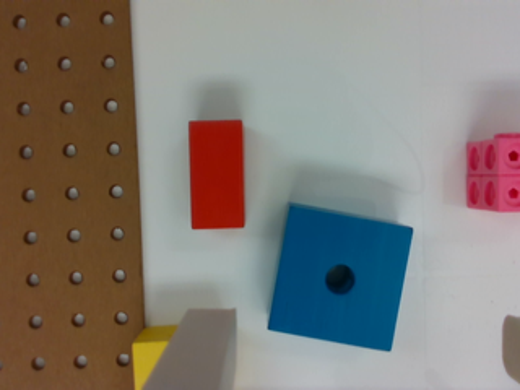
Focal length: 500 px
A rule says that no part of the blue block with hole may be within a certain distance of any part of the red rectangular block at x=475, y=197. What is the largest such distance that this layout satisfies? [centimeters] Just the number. 4
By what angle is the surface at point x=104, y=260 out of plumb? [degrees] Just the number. 89
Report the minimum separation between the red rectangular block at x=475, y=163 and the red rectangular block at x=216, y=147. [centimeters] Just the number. 13
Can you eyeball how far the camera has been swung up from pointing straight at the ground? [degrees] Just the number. 1
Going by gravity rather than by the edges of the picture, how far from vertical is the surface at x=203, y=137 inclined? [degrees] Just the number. 89
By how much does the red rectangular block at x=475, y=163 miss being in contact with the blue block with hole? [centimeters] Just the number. 5
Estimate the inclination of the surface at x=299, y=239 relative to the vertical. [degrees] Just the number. 89
